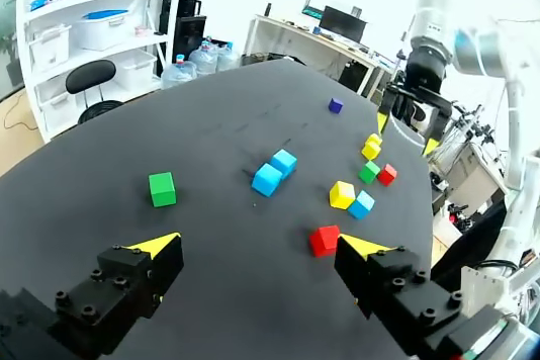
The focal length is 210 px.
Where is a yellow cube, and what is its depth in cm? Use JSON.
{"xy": [342, 194], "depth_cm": 30.2}
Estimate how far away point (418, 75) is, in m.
0.24
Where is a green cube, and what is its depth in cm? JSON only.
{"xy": [162, 185], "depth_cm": 24.0}
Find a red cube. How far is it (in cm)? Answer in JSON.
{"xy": [324, 240], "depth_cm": 24.0}
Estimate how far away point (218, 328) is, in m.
0.16
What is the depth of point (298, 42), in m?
3.02
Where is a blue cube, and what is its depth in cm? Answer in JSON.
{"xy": [267, 177], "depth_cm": 29.2}
